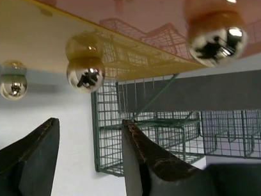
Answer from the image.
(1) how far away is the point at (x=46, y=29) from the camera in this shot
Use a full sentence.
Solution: The camera is separated from the point at (x=46, y=29) by 9.9 cm.
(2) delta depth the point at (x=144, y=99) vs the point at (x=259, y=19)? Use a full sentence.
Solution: Subtracting the depth of the point at (x=259, y=19) from that of the point at (x=144, y=99) gives 25.8 cm.
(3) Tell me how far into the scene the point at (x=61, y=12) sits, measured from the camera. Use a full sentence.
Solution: The range from the camera to the point at (x=61, y=12) is 8.5 cm.
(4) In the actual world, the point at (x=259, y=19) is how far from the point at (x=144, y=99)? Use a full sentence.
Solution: The Euclidean distance from the point at (x=259, y=19) to the point at (x=144, y=99) measures 26.2 cm.
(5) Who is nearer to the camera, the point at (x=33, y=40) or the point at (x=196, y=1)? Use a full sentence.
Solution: The point at (x=33, y=40) and the point at (x=196, y=1) differ in depth, and the closer of them is the point at (x=196, y=1).
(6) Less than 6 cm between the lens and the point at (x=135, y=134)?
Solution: no
